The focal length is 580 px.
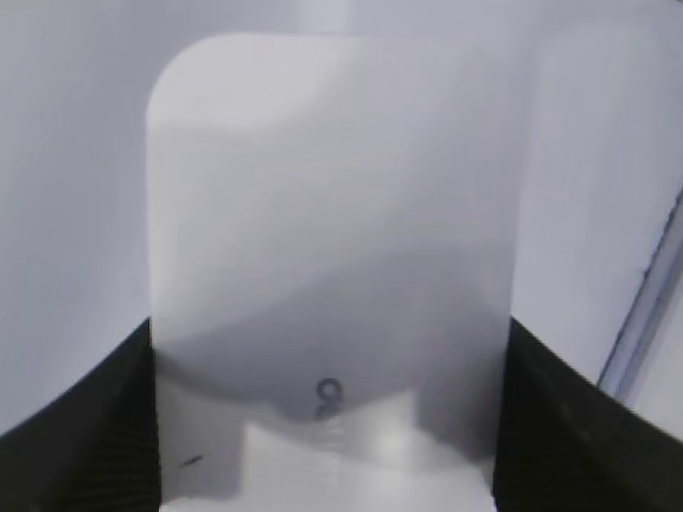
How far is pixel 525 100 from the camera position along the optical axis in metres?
0.26

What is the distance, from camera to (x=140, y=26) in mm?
243

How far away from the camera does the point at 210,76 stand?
0.330 feet

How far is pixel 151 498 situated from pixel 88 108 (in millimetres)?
196

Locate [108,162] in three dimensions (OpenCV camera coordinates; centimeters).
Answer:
(-10.1, -4.0, 25.0)

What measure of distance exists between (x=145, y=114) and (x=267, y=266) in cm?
17.0

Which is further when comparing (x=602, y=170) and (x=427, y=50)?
(x=602, y=170)

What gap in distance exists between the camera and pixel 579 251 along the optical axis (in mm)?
268

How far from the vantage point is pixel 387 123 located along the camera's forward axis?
102mm

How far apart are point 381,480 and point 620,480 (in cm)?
5.7

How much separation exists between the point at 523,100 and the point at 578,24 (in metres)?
0.04

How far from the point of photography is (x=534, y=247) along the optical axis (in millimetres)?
267

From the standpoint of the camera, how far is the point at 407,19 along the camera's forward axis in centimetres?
24.9

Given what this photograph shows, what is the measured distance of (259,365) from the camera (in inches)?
4.34

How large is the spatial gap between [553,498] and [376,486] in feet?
0.14

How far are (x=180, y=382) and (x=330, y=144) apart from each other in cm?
5.3

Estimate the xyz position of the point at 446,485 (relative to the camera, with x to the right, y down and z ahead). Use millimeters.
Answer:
(20, 44, 116)

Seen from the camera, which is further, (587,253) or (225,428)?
(587,253)

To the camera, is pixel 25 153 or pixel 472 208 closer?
pixel 472 208

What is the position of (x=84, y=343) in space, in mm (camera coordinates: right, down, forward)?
(-114, 39, 262)

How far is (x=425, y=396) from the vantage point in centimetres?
11.2
